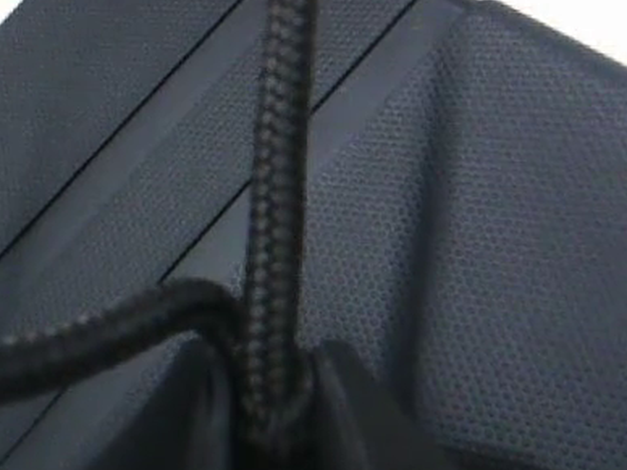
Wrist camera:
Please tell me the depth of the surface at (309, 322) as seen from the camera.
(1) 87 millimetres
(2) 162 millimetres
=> 2
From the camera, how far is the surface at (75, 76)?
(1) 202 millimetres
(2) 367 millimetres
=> 1
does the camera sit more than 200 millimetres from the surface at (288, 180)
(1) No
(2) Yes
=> 1
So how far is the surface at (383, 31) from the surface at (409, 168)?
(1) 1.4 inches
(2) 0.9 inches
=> 1
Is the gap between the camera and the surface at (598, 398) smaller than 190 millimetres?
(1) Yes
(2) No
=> 1
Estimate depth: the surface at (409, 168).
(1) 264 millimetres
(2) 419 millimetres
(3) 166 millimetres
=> 3
